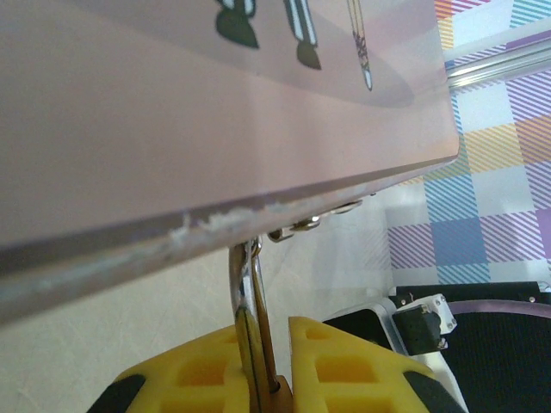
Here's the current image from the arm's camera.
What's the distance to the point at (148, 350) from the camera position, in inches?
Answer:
5.3 inches.
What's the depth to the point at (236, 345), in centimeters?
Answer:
Maybe 7.3 centimeters.
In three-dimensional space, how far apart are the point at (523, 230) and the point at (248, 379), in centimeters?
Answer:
About 71.5 centimeters apart.
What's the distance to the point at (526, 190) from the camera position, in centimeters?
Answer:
Roughly 61.7 centimeters from the viewpoint.
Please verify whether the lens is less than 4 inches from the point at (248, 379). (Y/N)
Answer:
Y
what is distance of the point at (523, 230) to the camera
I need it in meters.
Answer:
About 0.606 meters from the camera.
